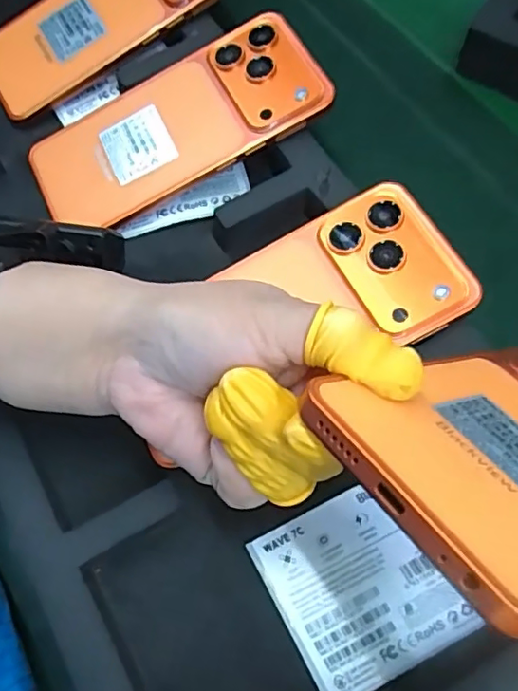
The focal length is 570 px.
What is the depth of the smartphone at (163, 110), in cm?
32.1
